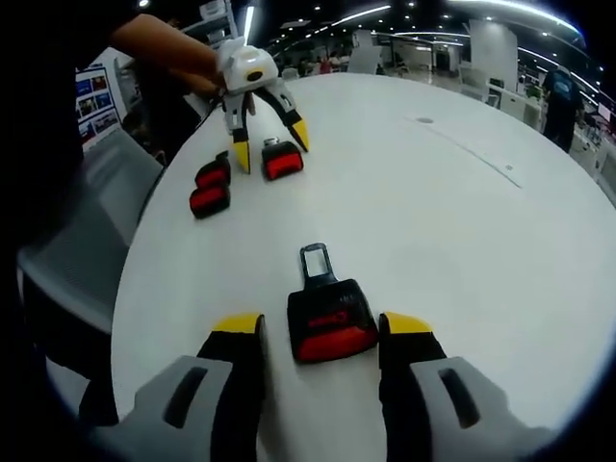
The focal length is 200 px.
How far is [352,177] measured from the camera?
237 mm

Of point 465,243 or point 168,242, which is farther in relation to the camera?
point 168,242

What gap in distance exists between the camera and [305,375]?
10.5 cm

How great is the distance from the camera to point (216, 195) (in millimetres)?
223

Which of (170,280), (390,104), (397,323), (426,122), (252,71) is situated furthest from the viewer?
(390,104)

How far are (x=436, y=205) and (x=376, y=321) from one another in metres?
0.135

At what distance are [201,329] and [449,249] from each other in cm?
22.0

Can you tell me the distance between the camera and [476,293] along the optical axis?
114 millimetres

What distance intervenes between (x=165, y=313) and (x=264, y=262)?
120 mm

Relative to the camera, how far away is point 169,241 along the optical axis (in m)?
0.222

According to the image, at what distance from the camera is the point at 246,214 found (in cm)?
22.5

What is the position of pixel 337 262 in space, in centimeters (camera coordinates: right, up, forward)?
(1.9, -2.8, 16.1)

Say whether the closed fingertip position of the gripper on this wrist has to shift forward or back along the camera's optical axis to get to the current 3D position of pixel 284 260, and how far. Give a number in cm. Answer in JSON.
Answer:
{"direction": "forward", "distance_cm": 4.6}

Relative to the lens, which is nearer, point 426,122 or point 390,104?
point 426,122

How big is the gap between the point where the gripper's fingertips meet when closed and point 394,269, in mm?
68

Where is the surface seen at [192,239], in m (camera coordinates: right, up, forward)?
(-0.146, -0.014, 0.214)

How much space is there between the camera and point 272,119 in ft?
1.637

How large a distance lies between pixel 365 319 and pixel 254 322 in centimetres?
5.8

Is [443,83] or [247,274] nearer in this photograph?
[247,274]

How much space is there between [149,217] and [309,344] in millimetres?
363

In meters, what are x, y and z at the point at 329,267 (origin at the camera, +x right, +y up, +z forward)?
(0.012, -0.029, 0.150)

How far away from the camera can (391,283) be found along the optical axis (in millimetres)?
139

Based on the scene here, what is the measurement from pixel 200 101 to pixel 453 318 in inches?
54.50

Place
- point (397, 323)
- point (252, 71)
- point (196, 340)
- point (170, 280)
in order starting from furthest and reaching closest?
point (252, 71) > point (170, 280) > point (196, 340) > point (397, 323)

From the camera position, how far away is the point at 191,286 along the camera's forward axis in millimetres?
167

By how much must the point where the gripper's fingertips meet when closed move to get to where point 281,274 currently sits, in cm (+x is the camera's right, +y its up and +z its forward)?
(-3.1, 2.3, 3.7)

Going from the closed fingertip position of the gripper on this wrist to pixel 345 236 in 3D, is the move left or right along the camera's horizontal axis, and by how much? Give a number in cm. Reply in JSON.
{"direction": "right", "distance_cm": 2.3}
